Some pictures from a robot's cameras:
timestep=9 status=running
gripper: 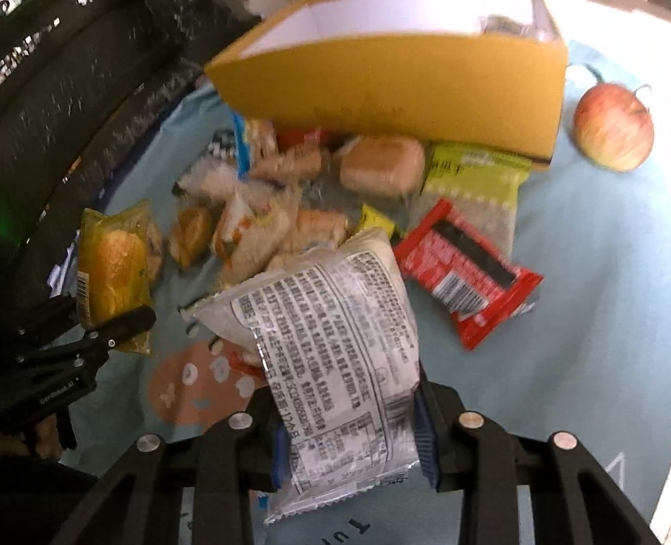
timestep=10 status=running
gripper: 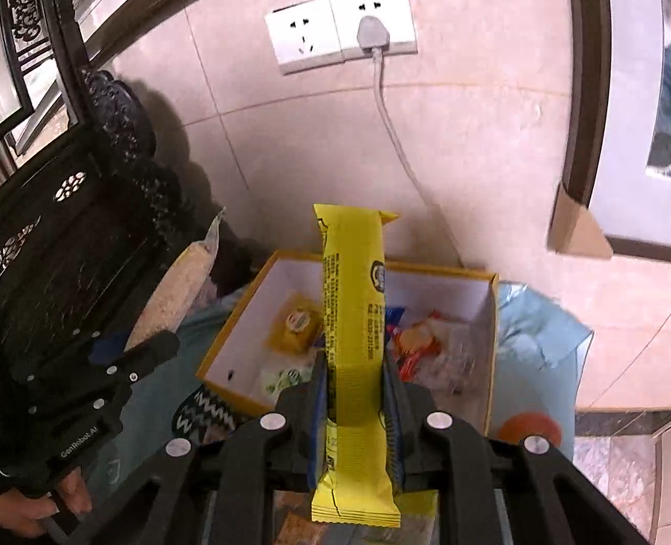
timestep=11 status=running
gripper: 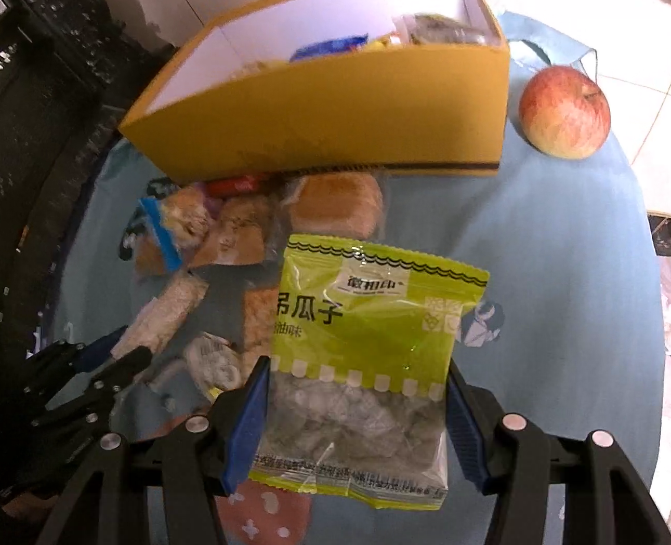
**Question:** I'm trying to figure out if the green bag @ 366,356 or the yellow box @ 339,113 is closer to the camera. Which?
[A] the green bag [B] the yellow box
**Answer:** [A] the green bag

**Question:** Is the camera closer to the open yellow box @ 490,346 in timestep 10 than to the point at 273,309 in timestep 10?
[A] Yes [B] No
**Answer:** [A] Yes

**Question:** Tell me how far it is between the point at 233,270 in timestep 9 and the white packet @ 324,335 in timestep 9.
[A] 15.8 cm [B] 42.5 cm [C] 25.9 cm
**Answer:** [A] 15.8 cm

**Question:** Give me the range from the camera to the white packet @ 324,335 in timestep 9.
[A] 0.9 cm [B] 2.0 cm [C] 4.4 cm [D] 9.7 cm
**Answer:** [D] 9.7 cm

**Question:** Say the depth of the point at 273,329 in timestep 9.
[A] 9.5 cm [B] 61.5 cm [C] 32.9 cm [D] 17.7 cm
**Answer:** [A] 9.5 cm

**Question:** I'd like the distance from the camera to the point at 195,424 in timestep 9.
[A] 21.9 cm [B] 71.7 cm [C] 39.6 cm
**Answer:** [A] 21.9 cm

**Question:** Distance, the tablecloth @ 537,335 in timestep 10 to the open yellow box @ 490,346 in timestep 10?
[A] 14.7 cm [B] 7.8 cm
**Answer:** [A] 14.7 cm

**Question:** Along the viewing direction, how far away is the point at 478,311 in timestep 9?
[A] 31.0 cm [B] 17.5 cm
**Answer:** [B] 17.5 cm

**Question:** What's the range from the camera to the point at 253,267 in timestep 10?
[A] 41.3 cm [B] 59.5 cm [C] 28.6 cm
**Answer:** [B] 59.5 cm

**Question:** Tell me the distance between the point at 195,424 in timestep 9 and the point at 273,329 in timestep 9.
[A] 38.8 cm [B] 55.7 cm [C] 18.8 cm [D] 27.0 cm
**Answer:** [C] 18.8 cm

